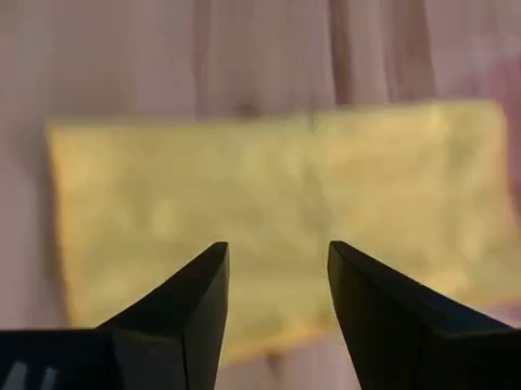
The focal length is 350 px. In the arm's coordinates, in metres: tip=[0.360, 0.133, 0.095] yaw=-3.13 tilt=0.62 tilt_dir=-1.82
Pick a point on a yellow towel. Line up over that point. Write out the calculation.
Yellow towel: pixel (379, 178)
Where the gripper would land: (233, 268)
Offset right in the image ≈ 0.102 m
Offset up in the image ≈ 0.062 m
Image right, in the arm's axes = (cos(yaw), sin(yaw)) = (cos(-3.13), sin(-3.13)) = (-1.000, -0.012)
Image up, in the arm's axes = (-sin(yaw), cos(yaw)) = (0.012, -1.000)
Move = offset right × image right + offset up × image up = 0.102 × (-1.000, -0.012) + 0.062 × (0.012, -1.000) = (-0.101, -0.063) m
New position = tip + move = (0.360, 0.133) + (-0.101, -0.063) = (0.259, 0.070) m
Length of the move = √((-0.101)² + (-0.063)²) = 0.119 m
Already lined up (within 0.02 m)? 0.119 ≥ 0.02, so no
